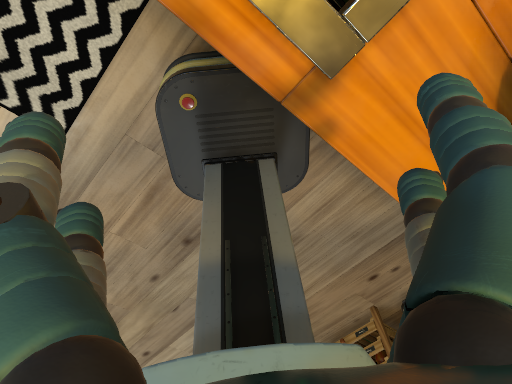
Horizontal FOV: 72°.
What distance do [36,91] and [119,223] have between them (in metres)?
0.609

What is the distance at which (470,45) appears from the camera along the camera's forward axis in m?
0.241

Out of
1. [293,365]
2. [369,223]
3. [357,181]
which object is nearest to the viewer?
[293,365]

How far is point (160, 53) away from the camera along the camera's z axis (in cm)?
110.3

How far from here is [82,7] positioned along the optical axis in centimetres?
100.6

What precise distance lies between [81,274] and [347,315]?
222.7cm

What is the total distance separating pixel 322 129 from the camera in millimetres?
272

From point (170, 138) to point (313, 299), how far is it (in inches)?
52.82

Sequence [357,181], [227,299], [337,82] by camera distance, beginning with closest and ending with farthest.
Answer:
[337,82]
[227,299]
[357,181]

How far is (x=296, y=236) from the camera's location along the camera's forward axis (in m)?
1.647

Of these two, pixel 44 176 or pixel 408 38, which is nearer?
pixel 44 176

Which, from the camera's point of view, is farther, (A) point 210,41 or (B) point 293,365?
(B) point 293,365

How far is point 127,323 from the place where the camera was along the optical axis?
1966 millimetres

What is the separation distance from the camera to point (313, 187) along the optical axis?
1477mm

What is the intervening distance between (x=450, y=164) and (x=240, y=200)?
0.833 m

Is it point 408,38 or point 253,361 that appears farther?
point 253,361

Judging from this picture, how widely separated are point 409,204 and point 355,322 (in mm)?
2235

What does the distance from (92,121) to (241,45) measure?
1.152 metres

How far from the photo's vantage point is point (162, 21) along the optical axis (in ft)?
3.438

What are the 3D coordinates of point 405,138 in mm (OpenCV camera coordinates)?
(121, -43, 282)

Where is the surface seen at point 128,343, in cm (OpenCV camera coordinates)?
(-76.2, 90.5, 209.0)

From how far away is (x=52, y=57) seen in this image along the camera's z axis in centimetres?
108.1

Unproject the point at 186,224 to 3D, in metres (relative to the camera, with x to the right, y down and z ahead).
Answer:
(-0.308, 0.144, 1.549)
